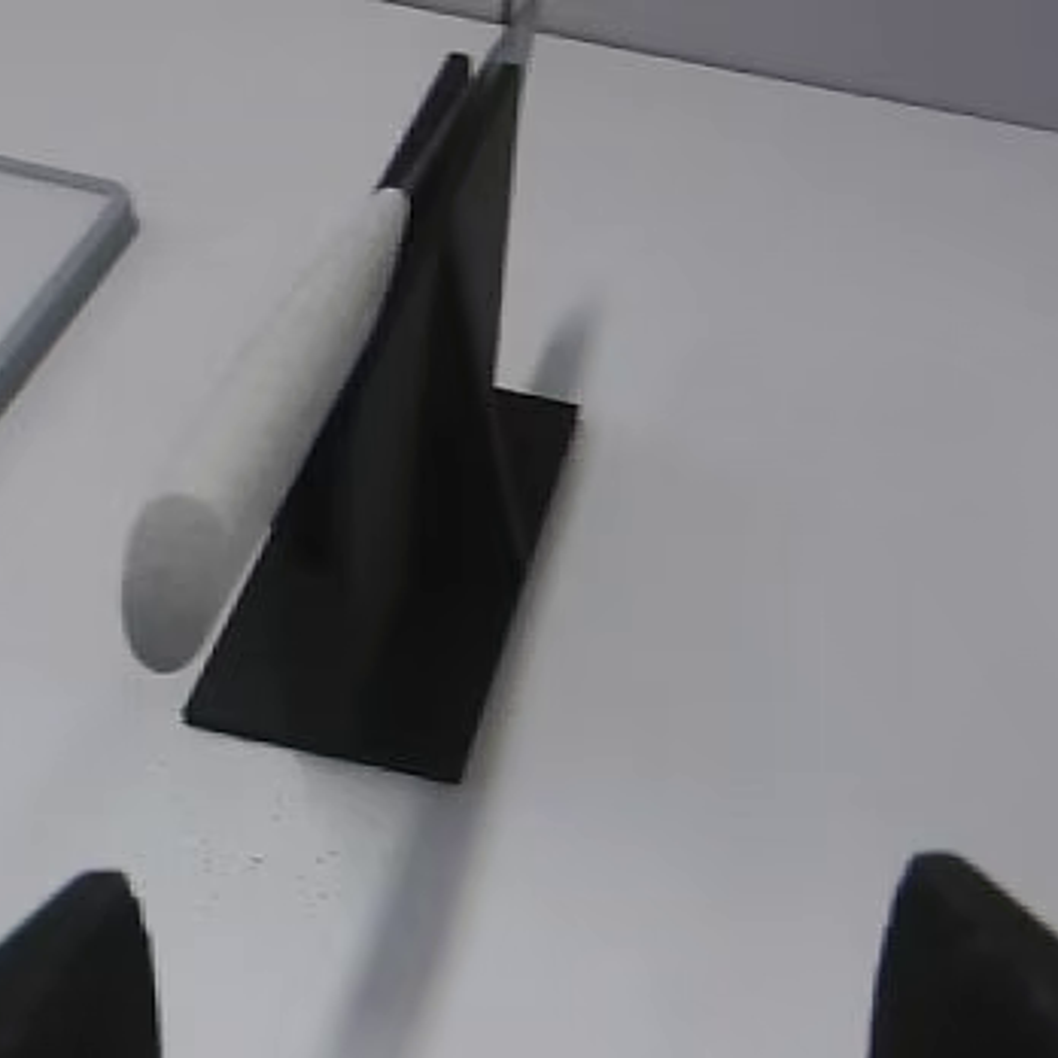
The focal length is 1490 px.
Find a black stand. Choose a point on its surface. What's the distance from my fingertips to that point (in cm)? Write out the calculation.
Where the fingertips would meet: pixel (527, 987), depth ≈ 12.1 cm
Black stand: pixel (363, 639), depth ≈ 38.0 cm
Ahead = object depth − fingertip depth = 38.0 − 12.1 = 25.9 cm
Right of the fingertips ≈ -4.4 cm
Down from the fingertips ≈ -3.4 cm
Straight-line distance = √(ahead² + right² + down²) = √(25.9² + (-4.4)² + (-3.4)²) = 26.5 cm
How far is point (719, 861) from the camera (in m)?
0.398
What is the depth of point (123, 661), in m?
0.423
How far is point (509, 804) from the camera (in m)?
0.404
